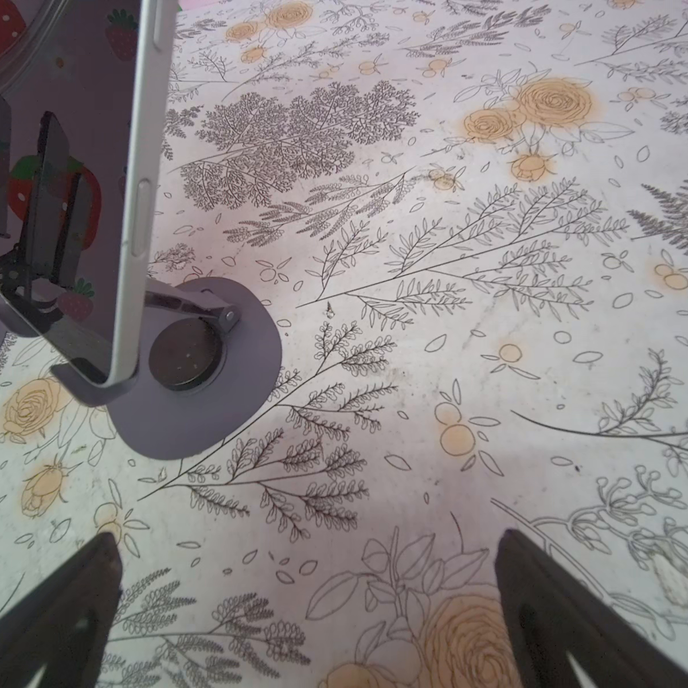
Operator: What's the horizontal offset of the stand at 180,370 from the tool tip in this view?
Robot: Left by 55 millimeters.
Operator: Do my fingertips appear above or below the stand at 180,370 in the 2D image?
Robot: Below.
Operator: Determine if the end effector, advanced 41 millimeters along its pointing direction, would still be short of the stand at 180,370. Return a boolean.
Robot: True
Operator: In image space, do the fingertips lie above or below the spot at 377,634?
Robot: Above.
